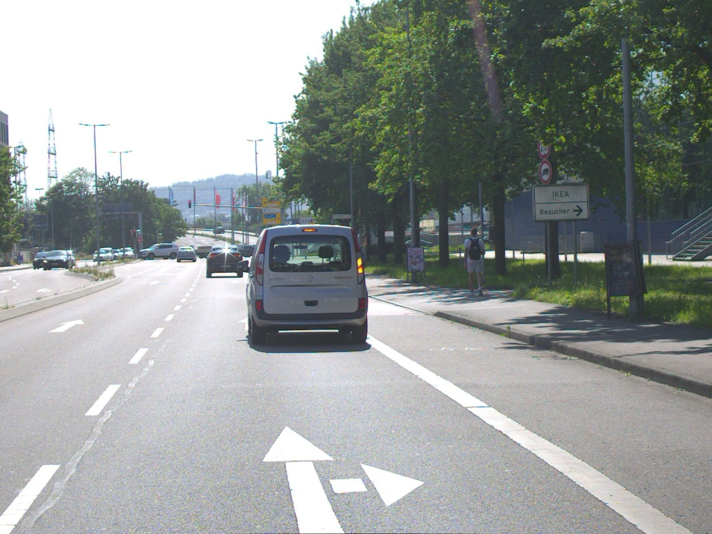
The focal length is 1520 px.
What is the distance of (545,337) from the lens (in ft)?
73.4

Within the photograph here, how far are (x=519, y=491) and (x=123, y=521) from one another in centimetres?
237

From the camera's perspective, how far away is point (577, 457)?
10413mm

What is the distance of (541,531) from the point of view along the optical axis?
7854 mm

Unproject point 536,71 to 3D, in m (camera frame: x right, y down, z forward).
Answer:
(3.97, -4.24, 33.40)

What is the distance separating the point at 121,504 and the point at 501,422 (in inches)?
176

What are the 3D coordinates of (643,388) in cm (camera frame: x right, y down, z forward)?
(286, 121, 1519)

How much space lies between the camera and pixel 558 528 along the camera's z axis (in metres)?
7.97

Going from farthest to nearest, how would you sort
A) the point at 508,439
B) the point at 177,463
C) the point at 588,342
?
the point at 588,342 > the point at 508,439 > the point at 177,463

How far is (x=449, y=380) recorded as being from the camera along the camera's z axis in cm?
1640

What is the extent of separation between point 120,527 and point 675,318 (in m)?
17.7

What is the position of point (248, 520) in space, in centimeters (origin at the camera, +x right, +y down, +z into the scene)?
(-58, 136, 825)

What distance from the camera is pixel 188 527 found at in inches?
321

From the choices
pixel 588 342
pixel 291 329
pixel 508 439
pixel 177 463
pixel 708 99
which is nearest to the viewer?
pixel 177 463

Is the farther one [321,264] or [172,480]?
[321,264]

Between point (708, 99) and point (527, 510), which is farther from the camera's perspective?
point (708, 99)

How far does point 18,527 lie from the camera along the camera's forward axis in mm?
8015

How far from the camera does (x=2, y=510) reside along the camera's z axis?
8697 millimetres

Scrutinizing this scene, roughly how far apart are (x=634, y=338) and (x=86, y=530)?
14.1 metres

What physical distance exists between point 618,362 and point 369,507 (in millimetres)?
9724

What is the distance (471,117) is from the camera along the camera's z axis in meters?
52.3

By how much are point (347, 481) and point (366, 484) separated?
233 mm

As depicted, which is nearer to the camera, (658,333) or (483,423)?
(483,423)
